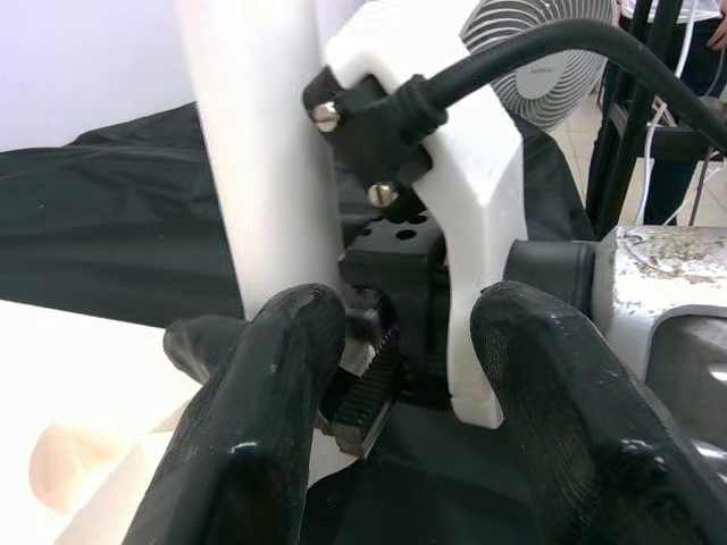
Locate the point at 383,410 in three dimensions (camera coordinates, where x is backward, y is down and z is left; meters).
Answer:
(-0.126, 0.038, -0.004)

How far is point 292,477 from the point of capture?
6.3 cm

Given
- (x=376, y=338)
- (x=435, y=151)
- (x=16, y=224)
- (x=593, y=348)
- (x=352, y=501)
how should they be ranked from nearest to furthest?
(x=593, y=348) < (x=435, y=151) < (x=376, y=338) < (x=352, y=501) < (x=16, y=224)

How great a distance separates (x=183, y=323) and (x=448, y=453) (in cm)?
11.8

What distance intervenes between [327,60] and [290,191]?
45 millimetres

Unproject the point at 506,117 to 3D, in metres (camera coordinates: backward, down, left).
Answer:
(-0.118, -0.039, -0.035)

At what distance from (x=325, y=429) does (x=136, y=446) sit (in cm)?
7.6

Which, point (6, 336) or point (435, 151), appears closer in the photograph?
point (435, 151)

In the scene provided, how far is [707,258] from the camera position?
106 mm

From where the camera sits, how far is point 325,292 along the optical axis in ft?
0.344

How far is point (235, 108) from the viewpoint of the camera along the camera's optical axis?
4.74 inches

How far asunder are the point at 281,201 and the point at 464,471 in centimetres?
13.0

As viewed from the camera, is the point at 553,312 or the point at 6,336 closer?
the point at 553,312

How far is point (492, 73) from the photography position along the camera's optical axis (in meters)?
0.084

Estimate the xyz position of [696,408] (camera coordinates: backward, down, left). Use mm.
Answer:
(-100, 30, -71)

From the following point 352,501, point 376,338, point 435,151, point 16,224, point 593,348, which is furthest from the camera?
point 16,224

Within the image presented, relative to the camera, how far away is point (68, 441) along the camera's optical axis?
16.6 centimetres

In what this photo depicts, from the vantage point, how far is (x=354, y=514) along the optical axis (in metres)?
0.173

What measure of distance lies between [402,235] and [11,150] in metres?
0.619

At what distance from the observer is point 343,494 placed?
180 millimetres

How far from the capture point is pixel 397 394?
13.4 cm

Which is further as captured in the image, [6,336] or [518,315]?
[6,336]

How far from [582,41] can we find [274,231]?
9.1 cm
